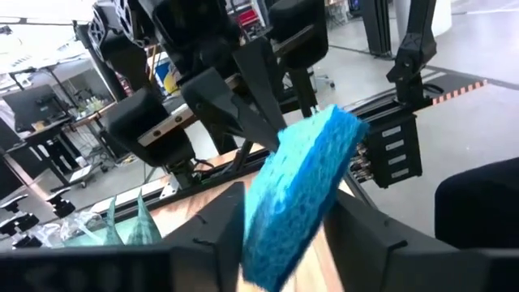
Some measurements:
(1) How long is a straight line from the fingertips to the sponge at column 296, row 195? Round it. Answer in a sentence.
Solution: The sponge at column 296, row 195 is 3 centimeters away.
